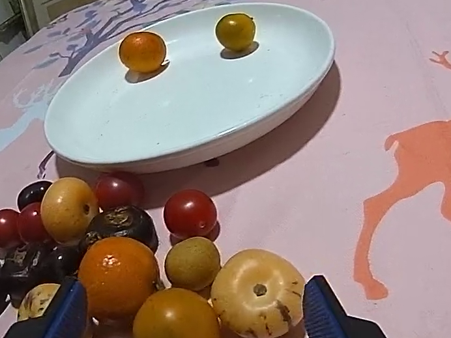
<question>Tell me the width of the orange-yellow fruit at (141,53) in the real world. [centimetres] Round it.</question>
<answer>5 cm</answer>
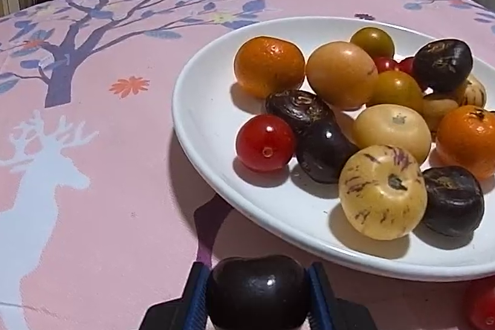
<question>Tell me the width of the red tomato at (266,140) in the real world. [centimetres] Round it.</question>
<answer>3 cm</answer>
